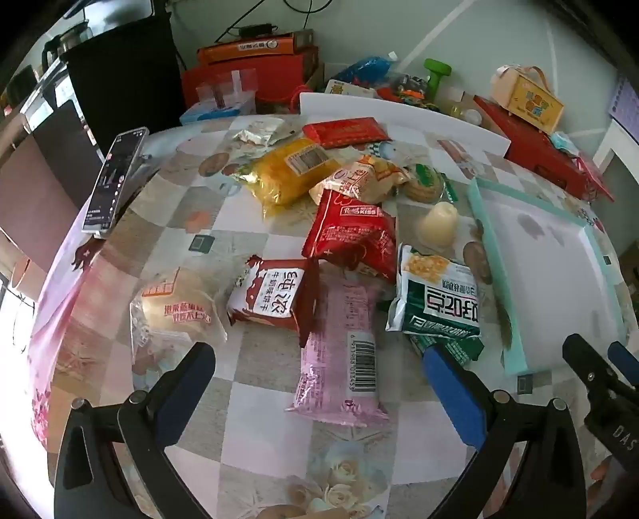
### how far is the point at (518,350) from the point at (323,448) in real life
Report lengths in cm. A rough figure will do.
17 centimeters.

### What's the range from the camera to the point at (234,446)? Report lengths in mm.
135 millimeters.

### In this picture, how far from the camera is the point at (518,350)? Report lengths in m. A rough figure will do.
0.14 meters.

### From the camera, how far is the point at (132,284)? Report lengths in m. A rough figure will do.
0.19 meters.

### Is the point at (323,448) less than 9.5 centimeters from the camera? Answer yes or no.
No.

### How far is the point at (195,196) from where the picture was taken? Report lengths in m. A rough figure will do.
0.25 meters.

